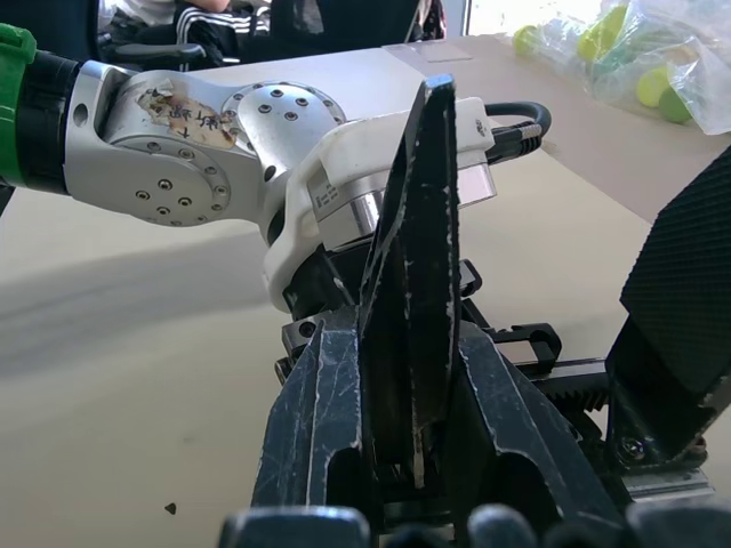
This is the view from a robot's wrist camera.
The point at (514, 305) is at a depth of 22.6 centimeters.
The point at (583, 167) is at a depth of 34.0 centimeters.
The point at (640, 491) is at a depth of 9.7 centimeters.
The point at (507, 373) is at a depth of 7.0 centimeters.
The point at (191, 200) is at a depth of 19.6 centimeters.
